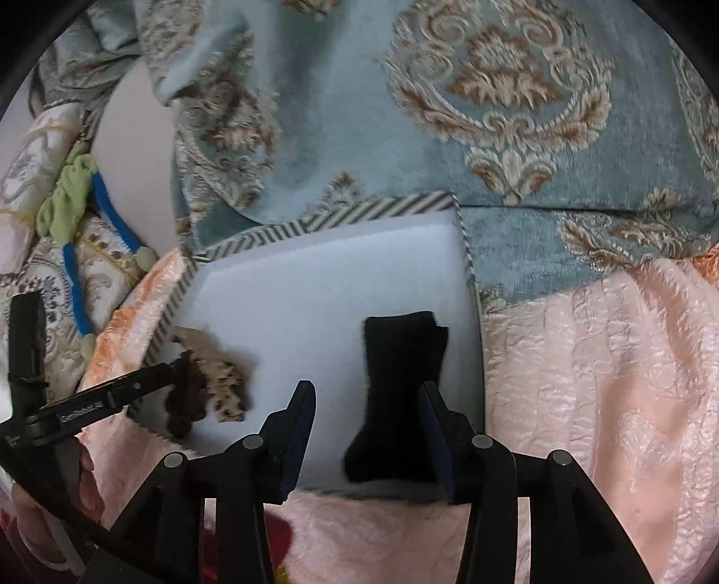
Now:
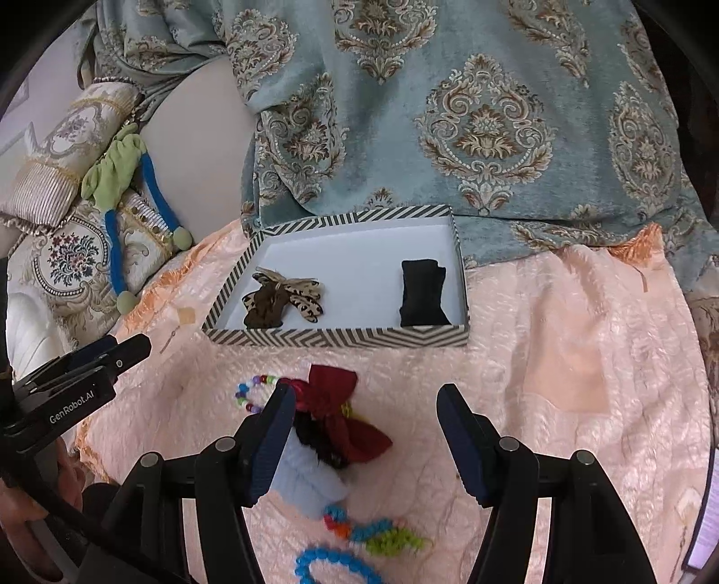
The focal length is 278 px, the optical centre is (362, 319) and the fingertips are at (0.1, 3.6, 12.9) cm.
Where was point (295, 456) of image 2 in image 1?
out of view
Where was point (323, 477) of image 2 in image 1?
out of view
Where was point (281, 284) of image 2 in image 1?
[196, 357]
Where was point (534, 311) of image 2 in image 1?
[603, 406]
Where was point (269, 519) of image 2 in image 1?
out of view
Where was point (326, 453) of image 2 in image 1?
out of view
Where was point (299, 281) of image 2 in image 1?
[214, 357]
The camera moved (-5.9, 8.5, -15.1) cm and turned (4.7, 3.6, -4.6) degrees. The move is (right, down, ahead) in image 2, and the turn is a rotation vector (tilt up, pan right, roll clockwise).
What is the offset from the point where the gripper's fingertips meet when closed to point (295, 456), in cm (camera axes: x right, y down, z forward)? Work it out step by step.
Match in image 1: out of view, so can't triangulate
Estimated depth ≈ 18.6 cm
Right of the camera ≈ -5.0 cm
Down from the camera ≈ 10.3 cm
From the fingertips = (right, down, depth) - fingertips = (-5.0, 10.3, 18.6) - (0.1, 3.6, 12.9) = (-5.1, 6.7, 5.7) cm
Would the fingertips close on that exact spot? no
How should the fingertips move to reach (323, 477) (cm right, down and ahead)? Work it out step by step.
Match in image 1: out of view, so can't triangulate
Estimated depth ≈ 17.6 cm
Right of the camera ≈ -2.8 cm
Down from the camera ≈ 11.5 cm
From the fingertips = (right, down, depth) - fingertips = (-2.8, 11.5, 17.6) - (0.1, 3.6, 12.9) = (-2.9, 7.9, 4.7) cm
Would the fingertips close on that exact spot? no
